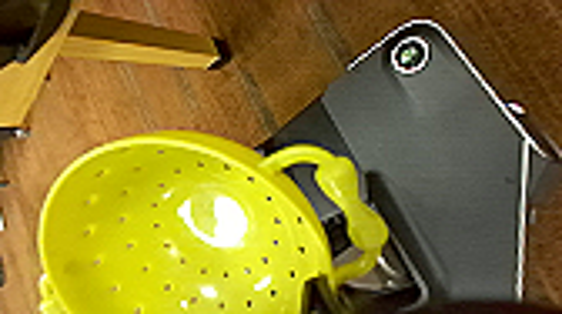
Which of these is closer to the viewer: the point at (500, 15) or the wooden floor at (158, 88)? the point at (500, 15)
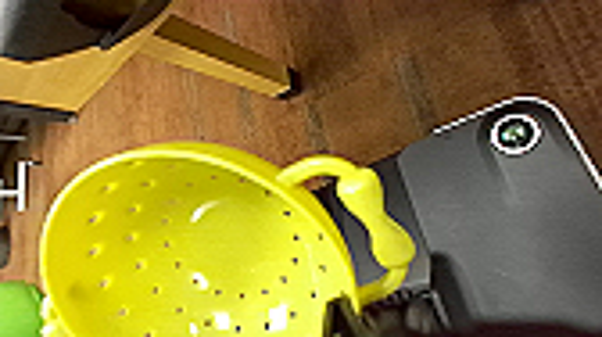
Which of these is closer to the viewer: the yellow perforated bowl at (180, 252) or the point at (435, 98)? the yellow perforated bowl at (180, 252)
